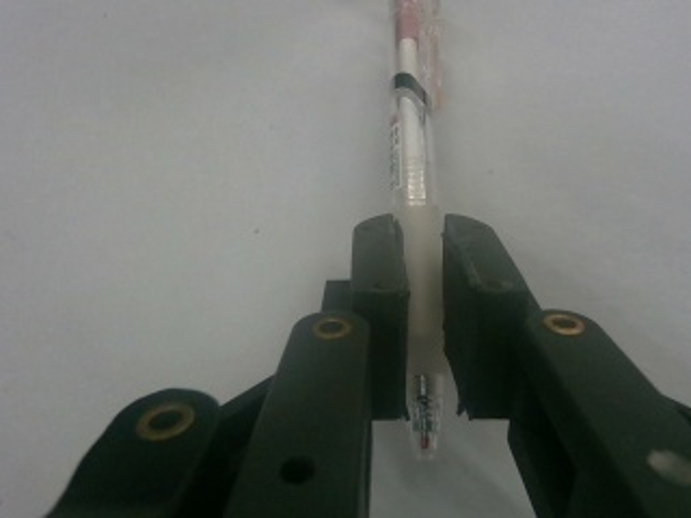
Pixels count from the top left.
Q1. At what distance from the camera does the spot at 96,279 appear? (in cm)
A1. 13.9 centimeters

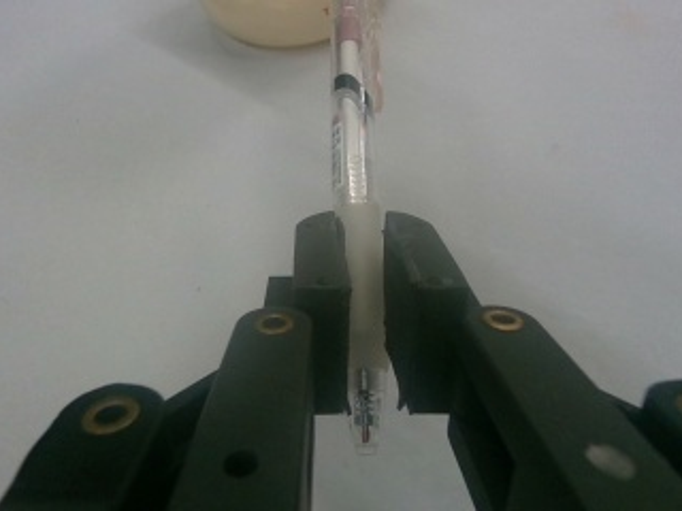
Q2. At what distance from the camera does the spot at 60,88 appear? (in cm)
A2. 23.5 centimeters

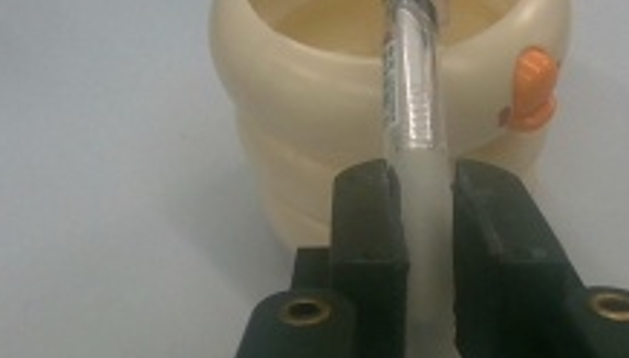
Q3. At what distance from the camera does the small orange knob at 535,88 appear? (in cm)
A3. 15.5 centimeters

